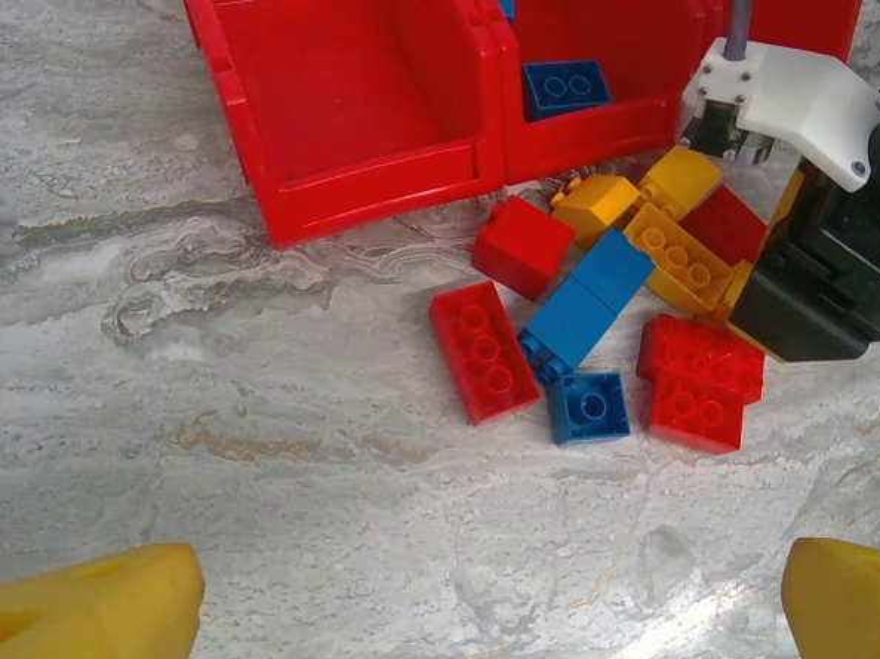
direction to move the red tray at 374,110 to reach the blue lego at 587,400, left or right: right
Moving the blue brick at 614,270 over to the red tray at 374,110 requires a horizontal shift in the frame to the left.
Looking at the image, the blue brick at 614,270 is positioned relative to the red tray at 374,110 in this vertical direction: down.
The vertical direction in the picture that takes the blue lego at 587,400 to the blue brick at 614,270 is up.
